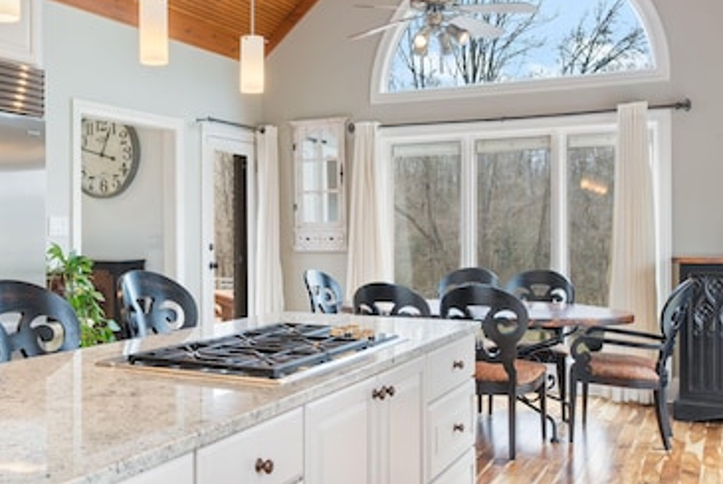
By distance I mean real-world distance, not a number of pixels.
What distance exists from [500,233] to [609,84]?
1.37 m

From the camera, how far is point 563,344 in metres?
5.20

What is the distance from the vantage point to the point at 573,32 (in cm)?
627

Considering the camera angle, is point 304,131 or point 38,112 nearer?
point 38,112

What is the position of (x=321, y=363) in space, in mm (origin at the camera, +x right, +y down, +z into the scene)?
(-103, 309, 2034)

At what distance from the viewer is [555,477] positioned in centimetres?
412

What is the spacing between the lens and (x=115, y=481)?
48.2 inches

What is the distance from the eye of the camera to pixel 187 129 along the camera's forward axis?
20.2ft

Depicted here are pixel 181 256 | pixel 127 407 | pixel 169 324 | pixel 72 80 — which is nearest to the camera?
pixel 127 407

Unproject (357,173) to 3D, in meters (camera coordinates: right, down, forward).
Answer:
(-0.04, -0.57, 6.71)

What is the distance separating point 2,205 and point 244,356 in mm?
2158

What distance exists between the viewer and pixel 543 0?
634 cm

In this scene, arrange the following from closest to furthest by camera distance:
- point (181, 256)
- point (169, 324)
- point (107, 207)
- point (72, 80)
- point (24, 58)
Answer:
1. point (169, 324)
2. point (24, 58)
3. point (72, 80)
4. point (181, 256)
5. point (107, 207)

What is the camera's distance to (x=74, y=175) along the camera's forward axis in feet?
16.3

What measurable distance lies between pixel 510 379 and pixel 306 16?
3.99 metres

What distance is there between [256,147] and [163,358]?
5.17 metres

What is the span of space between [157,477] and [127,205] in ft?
20.2

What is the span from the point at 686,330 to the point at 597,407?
853 millimetres

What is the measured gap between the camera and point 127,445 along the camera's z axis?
130cm

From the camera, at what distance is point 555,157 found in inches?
248

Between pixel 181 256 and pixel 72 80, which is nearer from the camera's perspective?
pixel 72 80

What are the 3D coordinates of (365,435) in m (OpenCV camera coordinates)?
(0.01, 0.52, 2.17)

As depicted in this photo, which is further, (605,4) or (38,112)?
(605,4)
